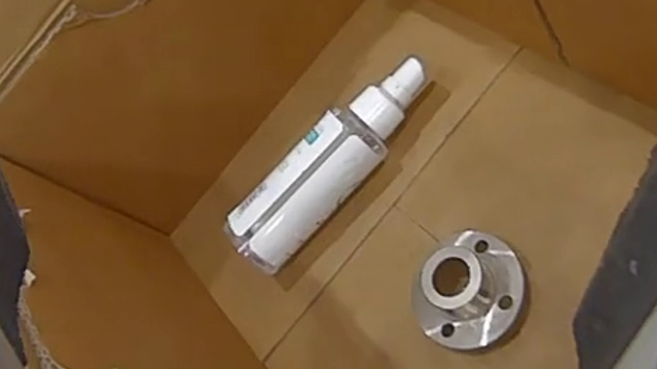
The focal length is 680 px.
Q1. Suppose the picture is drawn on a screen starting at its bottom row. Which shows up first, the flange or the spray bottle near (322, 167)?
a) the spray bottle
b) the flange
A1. b

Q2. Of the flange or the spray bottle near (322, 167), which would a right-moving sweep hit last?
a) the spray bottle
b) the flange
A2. b

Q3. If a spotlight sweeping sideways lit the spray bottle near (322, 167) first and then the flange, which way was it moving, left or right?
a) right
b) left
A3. a

